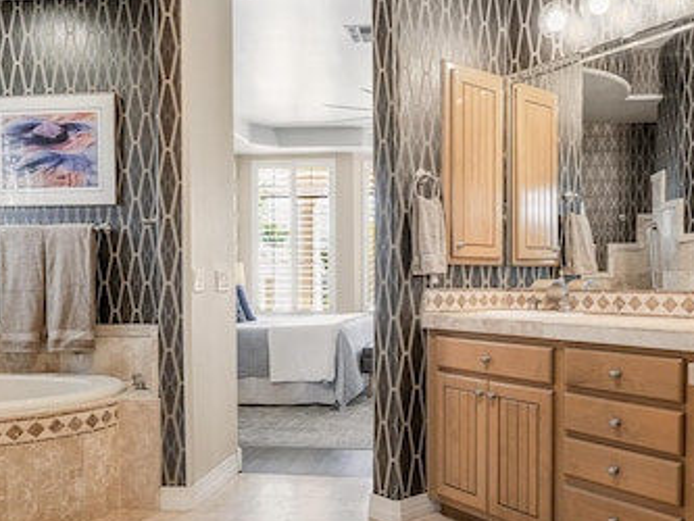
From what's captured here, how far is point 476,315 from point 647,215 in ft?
2.84

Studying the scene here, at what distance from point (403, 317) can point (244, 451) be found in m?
1.76

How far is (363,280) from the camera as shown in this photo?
326 inches

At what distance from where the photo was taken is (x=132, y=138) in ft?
12.2

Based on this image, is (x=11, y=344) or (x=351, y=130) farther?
(x=351, y=130)

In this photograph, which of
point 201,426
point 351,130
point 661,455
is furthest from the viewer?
point 351,130

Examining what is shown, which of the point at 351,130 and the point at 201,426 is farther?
the point at 351,130

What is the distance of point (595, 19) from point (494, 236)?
111 cm

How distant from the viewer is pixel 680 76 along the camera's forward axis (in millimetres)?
2545

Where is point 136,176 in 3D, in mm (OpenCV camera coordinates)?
(-1180, -470, 3704)

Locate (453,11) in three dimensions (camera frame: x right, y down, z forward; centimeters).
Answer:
(53, -121, 311)

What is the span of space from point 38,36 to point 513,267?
9.95 ft

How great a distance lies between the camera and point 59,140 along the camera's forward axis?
12.4ft

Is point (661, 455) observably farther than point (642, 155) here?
No

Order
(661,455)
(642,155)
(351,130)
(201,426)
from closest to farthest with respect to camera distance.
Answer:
1. (661,455)
2. (642,155)
3. (201,426)
4. (351,130)

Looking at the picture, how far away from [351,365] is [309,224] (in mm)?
3493

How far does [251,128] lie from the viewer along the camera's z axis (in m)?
8.10

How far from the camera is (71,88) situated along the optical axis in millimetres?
3806

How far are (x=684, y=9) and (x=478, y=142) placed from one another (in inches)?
40.2

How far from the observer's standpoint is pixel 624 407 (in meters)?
2.03

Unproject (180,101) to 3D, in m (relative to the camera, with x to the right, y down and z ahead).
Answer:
(-0.79, -0.76, 3.13)

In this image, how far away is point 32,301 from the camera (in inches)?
142

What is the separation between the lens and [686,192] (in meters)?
2.49
